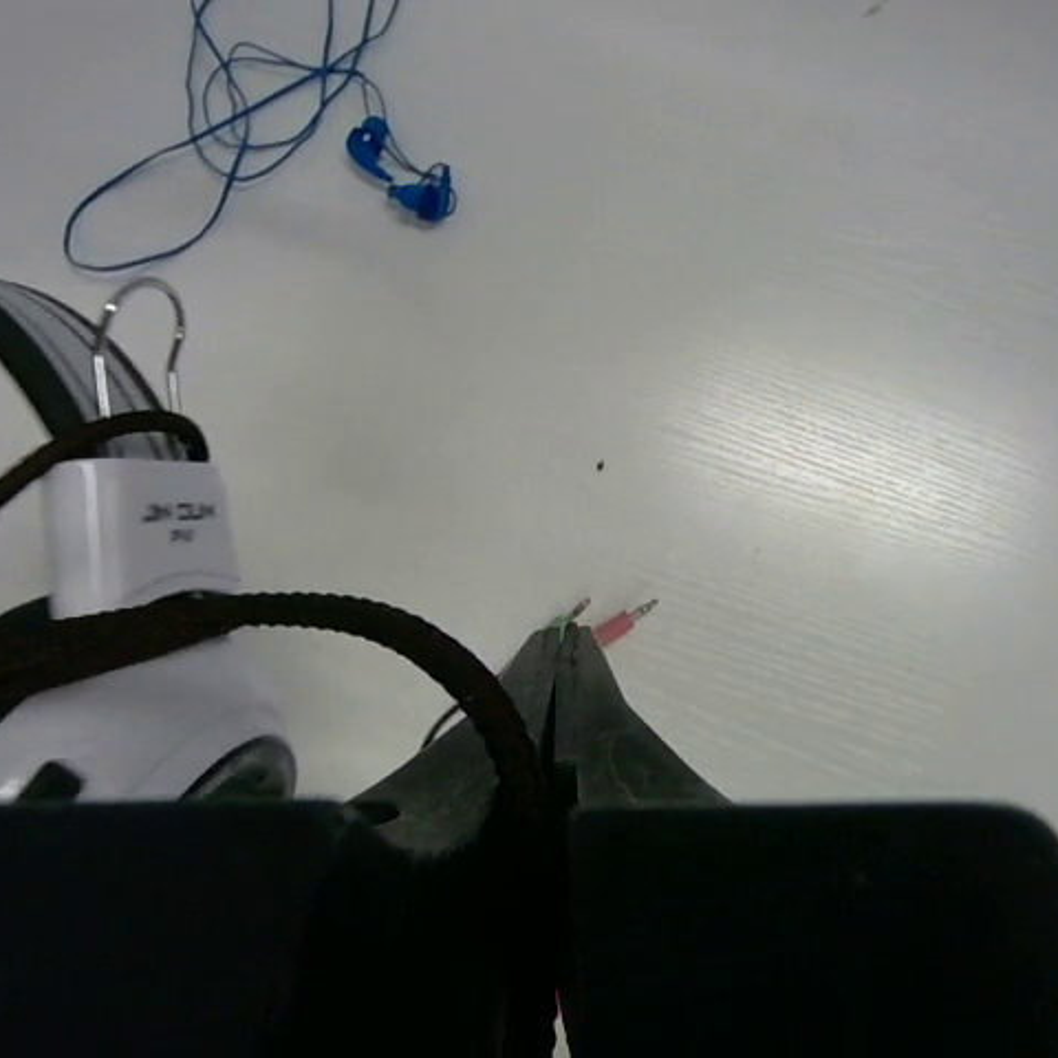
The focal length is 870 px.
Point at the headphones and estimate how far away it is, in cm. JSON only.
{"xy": [430, 197], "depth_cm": 39.7}
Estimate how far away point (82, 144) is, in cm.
42.1
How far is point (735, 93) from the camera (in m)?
0.410
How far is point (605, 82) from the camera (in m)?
0.414
